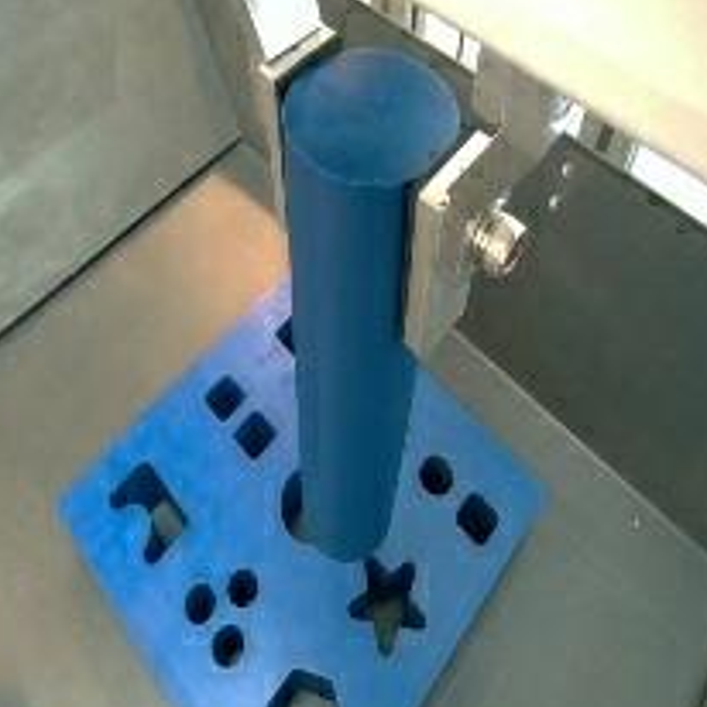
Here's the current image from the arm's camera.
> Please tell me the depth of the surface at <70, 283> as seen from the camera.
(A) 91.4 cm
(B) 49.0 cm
(B) 49.0 cm
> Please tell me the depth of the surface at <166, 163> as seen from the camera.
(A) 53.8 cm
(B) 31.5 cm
(A) 53.8 cm
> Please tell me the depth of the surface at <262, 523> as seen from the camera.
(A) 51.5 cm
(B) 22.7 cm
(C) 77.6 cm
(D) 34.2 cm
(D) 34.2 cm
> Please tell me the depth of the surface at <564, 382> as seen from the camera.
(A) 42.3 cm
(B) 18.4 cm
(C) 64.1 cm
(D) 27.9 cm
(A) 42.3 cm
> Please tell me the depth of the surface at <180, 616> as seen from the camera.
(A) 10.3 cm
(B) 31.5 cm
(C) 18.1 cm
(B) 31.5 cm
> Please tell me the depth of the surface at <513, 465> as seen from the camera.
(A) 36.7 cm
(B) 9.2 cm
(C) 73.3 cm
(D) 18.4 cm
(A) 36.7 cm
